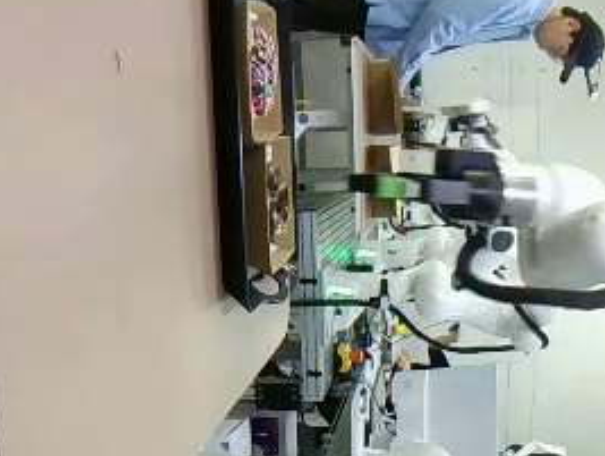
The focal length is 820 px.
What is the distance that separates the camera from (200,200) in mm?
798

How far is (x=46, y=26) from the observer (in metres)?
0.49

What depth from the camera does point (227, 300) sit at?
885 mm

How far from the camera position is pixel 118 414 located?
0.58 meters

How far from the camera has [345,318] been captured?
2960 mm

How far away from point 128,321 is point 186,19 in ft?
1.03

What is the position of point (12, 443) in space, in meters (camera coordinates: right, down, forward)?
(-0.162, 0.117, 0.426)

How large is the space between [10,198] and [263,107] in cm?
47.3

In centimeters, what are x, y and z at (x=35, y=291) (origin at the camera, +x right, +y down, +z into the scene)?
(-15.7, 3.5, 46.5)

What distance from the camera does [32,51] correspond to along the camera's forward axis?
469 mm

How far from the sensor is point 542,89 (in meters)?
4.84

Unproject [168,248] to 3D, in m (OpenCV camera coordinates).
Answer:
(-0.115, 0.016, 0.705)

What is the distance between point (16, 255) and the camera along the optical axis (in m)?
0.45

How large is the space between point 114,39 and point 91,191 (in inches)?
4.88

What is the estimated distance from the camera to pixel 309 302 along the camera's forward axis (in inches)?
108.48

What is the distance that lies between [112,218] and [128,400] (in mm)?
137
